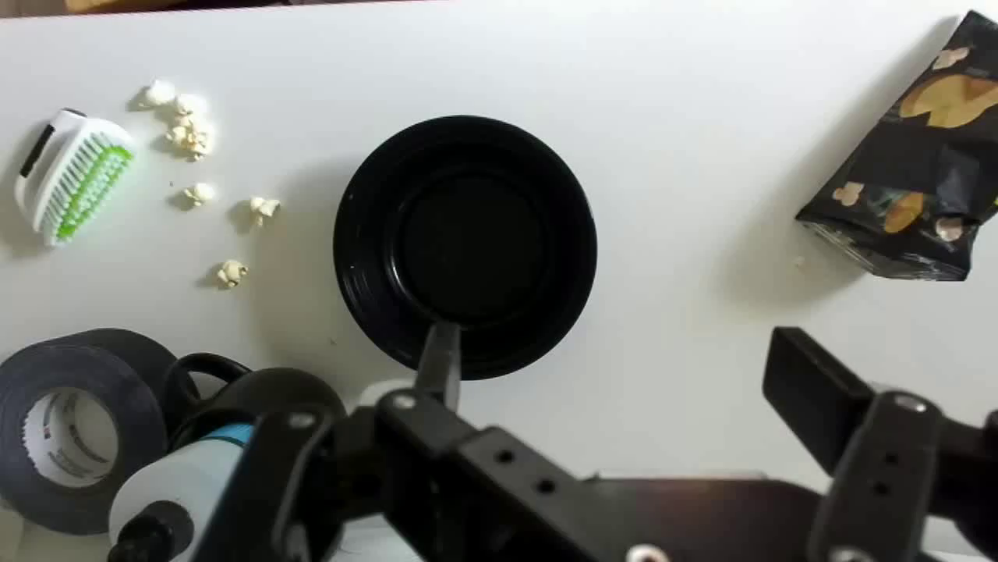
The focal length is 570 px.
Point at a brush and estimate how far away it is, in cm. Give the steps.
Position in the image: (79, 179)
Opposite edges: (30, 228), (105, 119)
Apparent size = sqrt((105 - 30)^2 + (228 - 119)^2) = 132 px
True size ≈ 10.4 cm
Depth = focal length * true size / apparent size = 570 * 10.4 / 132 = 44.9 cm
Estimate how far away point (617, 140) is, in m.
0.426
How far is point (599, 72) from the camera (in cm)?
42.1
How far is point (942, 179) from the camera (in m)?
0.360
